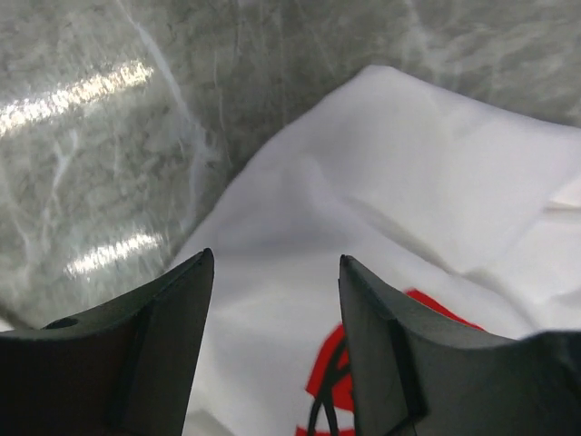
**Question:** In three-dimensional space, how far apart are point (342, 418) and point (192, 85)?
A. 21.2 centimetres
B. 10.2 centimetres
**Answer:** A

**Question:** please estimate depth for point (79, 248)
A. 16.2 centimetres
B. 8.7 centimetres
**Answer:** A

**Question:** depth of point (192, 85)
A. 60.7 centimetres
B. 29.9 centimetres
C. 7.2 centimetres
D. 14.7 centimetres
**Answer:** D

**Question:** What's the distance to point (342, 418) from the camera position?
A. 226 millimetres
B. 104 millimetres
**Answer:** A

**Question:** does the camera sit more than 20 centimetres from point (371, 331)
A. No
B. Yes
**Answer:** A

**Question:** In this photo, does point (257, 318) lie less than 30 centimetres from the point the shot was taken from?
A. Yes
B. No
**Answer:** A

